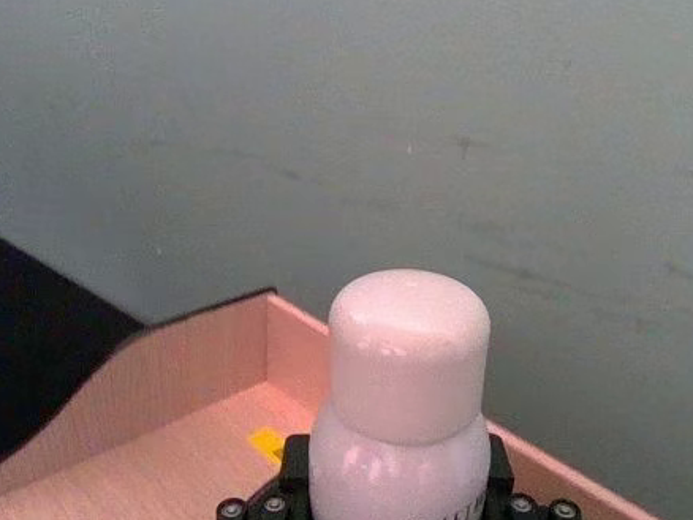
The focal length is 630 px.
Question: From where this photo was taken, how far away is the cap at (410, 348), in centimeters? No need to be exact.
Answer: 12

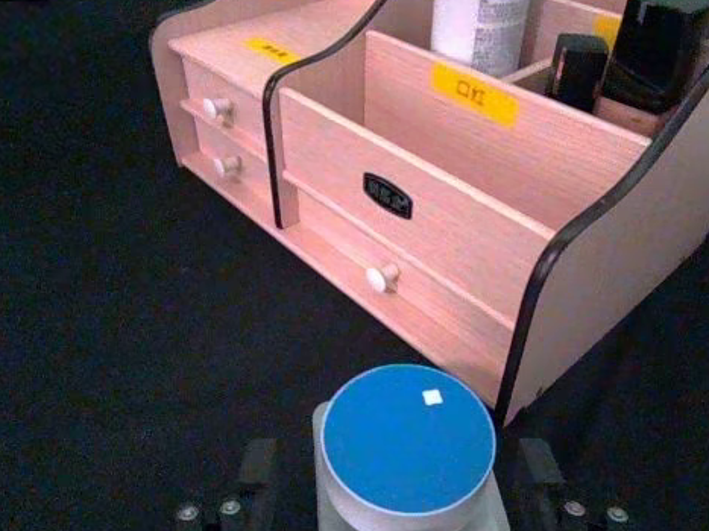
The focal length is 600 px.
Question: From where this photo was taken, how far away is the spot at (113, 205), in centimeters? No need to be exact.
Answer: 37

